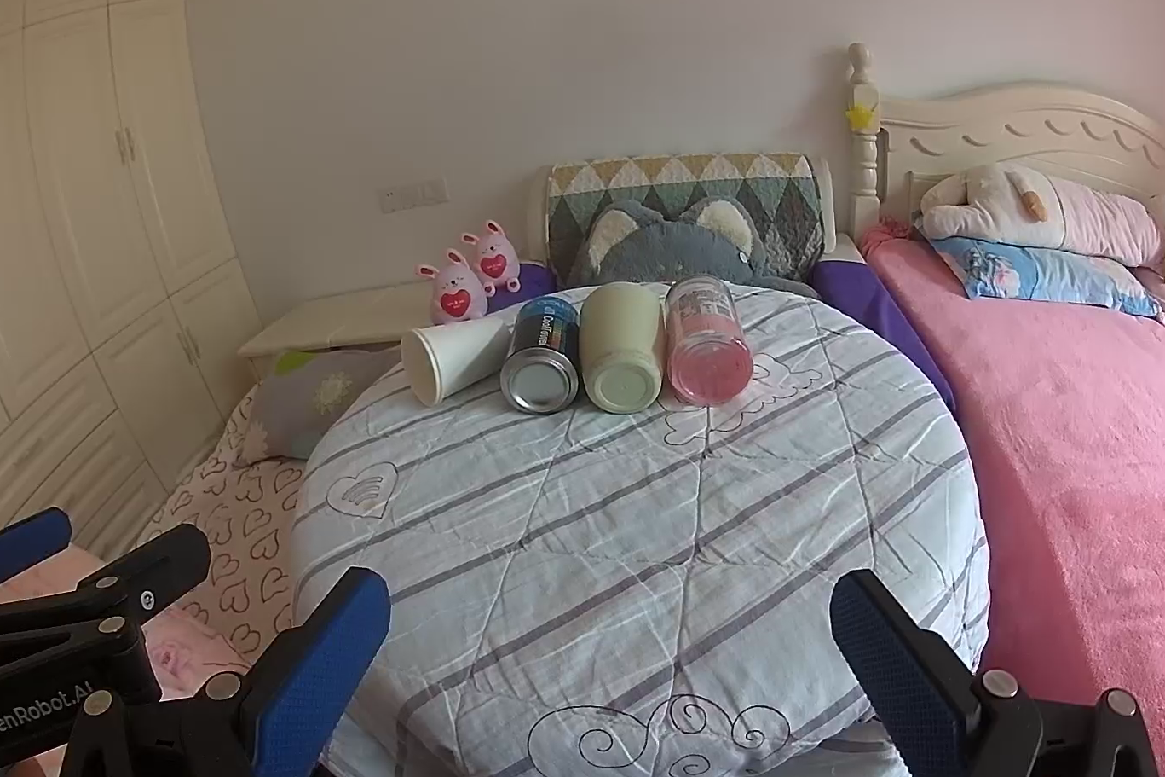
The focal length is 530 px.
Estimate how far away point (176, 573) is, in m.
0.107
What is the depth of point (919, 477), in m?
0.314
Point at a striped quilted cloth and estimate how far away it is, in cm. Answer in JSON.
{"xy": [606, 669], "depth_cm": 24.2}
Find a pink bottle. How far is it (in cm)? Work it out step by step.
Pixel: (710, 366)
Edges: (667, 341), (744, 340)
Apparent span = √((744 − 667)² + (341 − 340)²) = 77 px
True span ≈ 6.0 cm
Distance from the camera = focal length × true span ÷ apparent span = 530 × 6.0 ÷ 77 = 41.3 cm
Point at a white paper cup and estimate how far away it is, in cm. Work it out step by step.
Pixel: (449, 358)
Edges: (452, 323), (465, 386)
Apparent span = √((465 − 452)² + (386 − 323)²) = 64 px
True span ≈ 5.9 cm
Distance from the camera = focal length × true span ÷ apparent span = 530 × 5.9 ÷ 64 = 48.9 cm
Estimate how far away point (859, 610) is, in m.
0.093
